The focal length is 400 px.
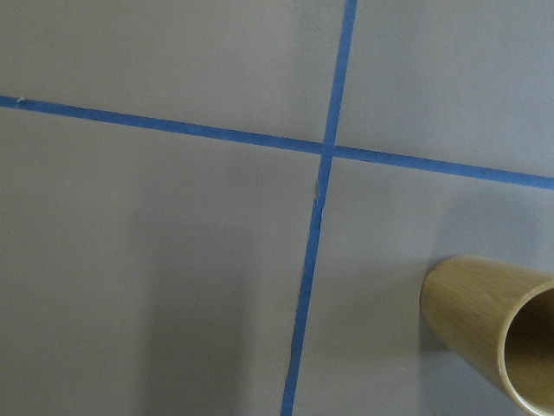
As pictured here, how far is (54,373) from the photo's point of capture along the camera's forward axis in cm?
35.7

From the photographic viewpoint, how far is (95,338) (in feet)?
1.172

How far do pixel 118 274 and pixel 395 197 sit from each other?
256mm

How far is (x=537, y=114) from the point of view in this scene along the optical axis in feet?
1.161

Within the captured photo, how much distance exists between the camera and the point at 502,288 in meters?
0.253

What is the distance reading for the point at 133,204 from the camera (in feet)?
1.180

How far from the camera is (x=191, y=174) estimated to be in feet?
1.179

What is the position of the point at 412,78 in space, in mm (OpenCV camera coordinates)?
(120, -114, 357)

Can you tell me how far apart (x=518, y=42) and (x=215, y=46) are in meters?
0.270

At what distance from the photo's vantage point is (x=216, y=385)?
0.354m

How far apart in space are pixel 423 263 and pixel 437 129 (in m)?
0.120

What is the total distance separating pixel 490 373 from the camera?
24.2 centimetres

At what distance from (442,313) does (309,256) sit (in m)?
0.116

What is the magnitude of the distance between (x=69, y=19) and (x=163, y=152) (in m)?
0.150

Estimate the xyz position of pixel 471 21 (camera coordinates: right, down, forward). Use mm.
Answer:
(173, -166, 357)

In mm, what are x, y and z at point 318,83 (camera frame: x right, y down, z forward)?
(37, -110, 359)

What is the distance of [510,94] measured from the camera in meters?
0.355

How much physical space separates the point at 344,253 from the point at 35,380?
300mm
